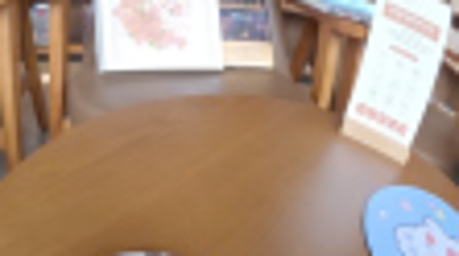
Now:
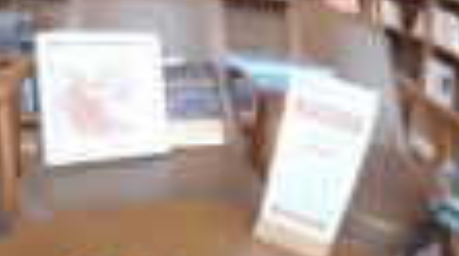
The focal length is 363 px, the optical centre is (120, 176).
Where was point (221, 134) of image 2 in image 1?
[270, 57]
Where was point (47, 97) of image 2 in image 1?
[103, 2]
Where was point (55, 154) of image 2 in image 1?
[111, 60]
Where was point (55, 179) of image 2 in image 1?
[109, 86]
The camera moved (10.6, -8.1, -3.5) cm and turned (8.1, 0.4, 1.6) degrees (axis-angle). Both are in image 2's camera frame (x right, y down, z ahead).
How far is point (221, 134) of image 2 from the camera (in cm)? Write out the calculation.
In image 1: (270, 57)
Lens distortion: too large to triangulate
Estimated depth ≈ 87.1 cm
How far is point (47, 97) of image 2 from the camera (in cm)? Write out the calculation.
In image 1: (103, 2)
Lens distortion: too large to triangulate
Estimated depth ≈ 75.0 cm
